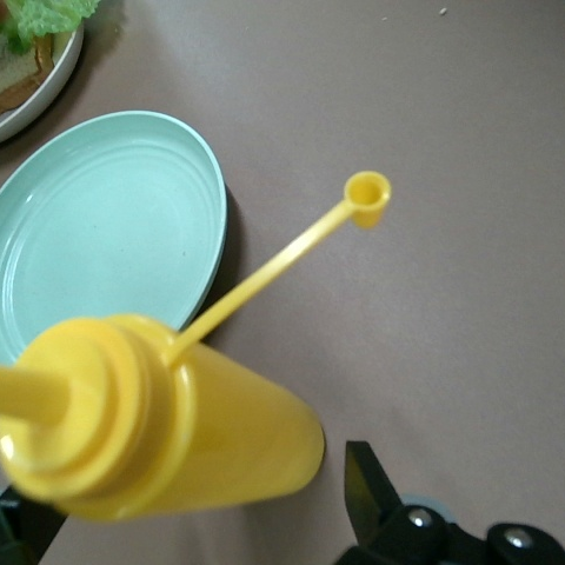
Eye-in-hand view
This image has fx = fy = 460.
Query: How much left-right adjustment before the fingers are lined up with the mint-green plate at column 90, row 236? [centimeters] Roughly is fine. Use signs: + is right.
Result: -9
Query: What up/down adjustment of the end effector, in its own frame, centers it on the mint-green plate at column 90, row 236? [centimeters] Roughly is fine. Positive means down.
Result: -8
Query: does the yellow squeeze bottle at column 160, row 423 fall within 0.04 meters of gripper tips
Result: nope
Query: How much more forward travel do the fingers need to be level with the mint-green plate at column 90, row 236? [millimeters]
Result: 158
